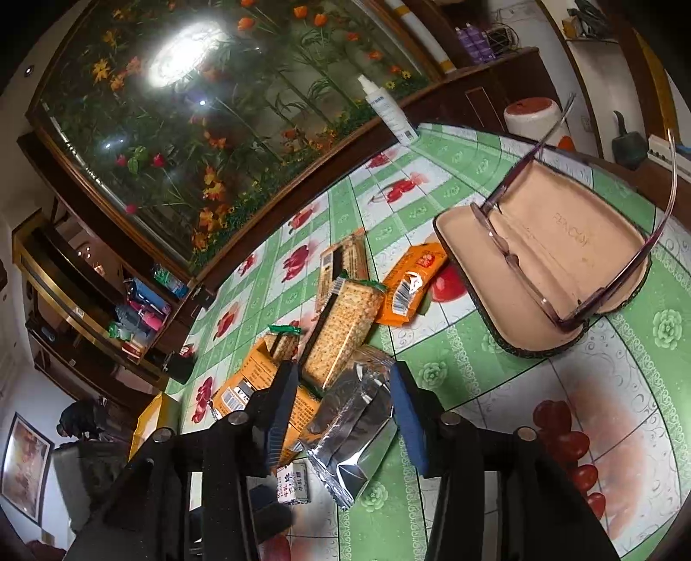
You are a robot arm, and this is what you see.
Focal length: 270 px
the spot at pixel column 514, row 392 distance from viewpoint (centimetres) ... 12.0
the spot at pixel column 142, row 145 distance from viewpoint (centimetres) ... 95.9
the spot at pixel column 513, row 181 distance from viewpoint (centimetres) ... 17.4
